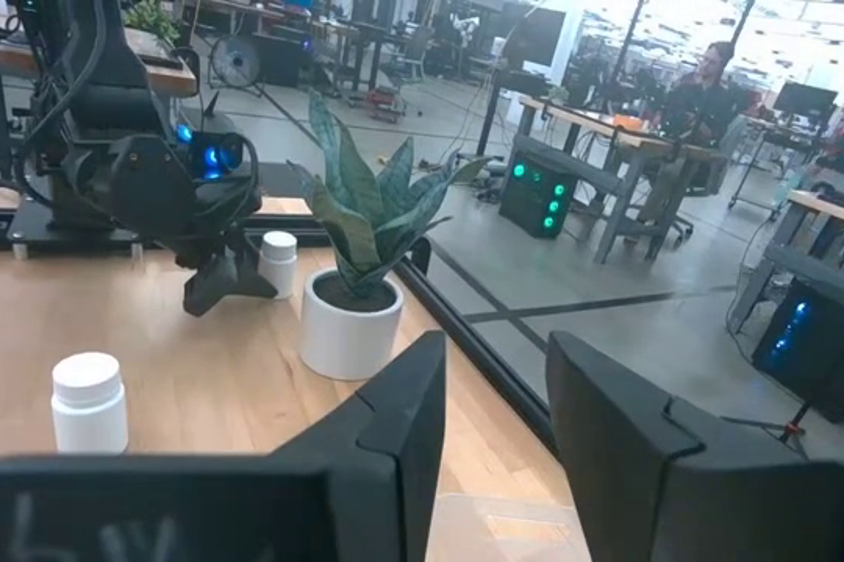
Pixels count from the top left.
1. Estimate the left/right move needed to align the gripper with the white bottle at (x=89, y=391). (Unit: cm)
Left by 23.6 centimetres
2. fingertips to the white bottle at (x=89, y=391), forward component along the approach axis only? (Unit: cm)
17.5 centimetres
